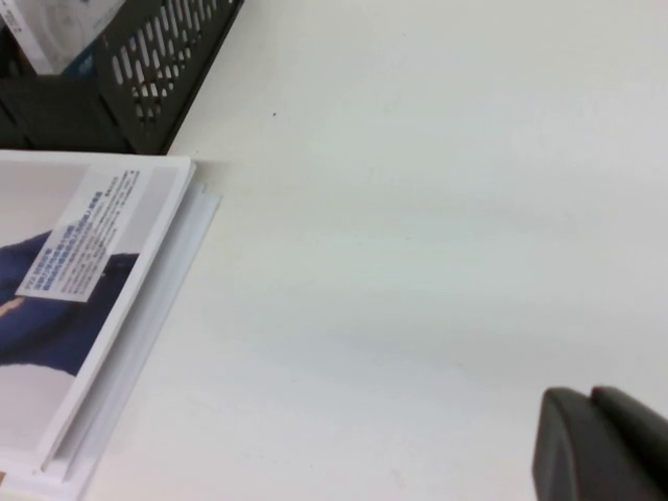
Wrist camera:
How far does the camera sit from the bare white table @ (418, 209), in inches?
15.8
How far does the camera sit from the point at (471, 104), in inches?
17.7
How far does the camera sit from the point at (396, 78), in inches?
18.9
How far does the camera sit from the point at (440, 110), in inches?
17.8
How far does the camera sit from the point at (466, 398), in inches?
12.7
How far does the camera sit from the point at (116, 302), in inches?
14.3
